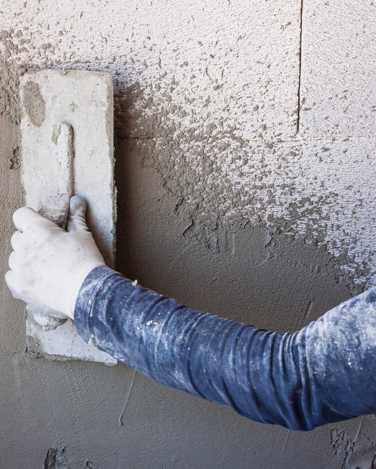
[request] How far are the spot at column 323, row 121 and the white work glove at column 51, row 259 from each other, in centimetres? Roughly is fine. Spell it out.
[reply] thirty-two centimetres
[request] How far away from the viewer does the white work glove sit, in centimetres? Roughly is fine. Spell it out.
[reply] forty-one centimetres
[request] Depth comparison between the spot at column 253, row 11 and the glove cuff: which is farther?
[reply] the spot at column 253, row 11
